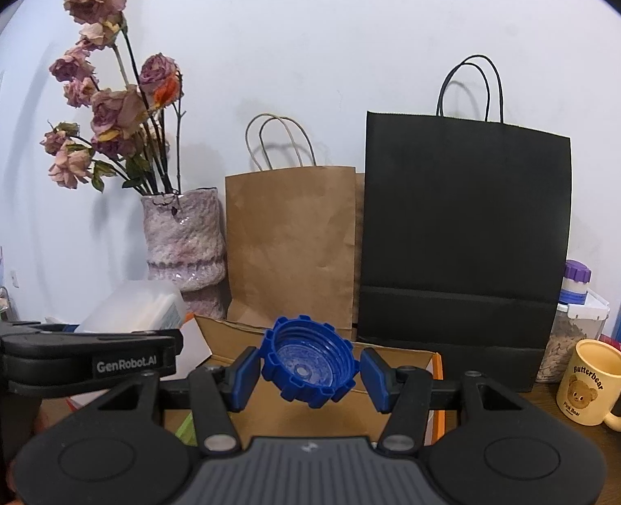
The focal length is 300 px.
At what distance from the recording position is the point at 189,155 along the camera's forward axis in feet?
1.68

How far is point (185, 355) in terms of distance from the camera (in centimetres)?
37.1

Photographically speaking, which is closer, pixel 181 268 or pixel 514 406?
pixel 514 406

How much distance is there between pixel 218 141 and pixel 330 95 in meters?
0.21

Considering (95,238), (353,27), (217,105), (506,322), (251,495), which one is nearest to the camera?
(251,495)

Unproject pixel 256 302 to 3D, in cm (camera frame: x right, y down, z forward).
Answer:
(-8.4, 7.6, 45.8)

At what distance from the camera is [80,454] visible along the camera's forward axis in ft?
0.12

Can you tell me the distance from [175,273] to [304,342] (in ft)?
1.09

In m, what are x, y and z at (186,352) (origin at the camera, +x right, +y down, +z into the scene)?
(-0.171, 0.134, 0.374)

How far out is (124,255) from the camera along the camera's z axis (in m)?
0.62

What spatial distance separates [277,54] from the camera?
0.42m

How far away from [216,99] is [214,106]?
1.4cm

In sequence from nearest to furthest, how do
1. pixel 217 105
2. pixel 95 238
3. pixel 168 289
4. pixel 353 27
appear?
pixel 168 289 → pixel 353 27 → pixel 217 105 → pixel 95 238

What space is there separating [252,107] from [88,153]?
0.28 metres

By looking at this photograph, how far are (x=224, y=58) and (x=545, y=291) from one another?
60.7 cm

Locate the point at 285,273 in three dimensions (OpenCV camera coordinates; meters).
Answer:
(-0.036, 0.030, 0.424)

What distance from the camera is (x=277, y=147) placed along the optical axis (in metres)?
0.46

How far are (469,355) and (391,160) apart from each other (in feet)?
0.83

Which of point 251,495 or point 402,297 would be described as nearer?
point 251,495

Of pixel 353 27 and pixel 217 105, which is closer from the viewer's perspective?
pixel 353 27

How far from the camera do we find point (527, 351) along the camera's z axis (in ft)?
0.97

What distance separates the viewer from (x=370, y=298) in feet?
1.15

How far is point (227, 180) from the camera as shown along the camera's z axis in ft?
1.52
